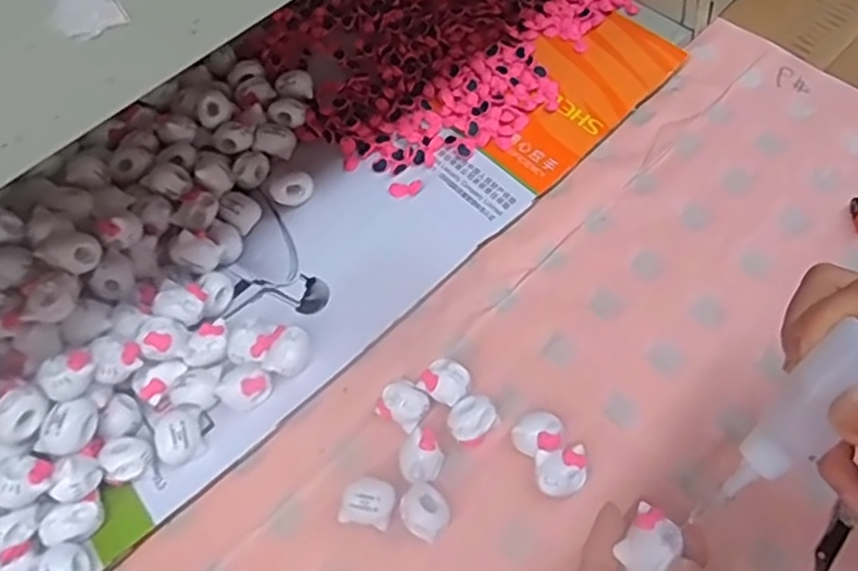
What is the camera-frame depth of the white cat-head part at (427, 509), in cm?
33.6
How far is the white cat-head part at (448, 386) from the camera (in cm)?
37.0
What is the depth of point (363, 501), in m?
0.329
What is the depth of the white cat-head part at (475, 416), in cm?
35.7
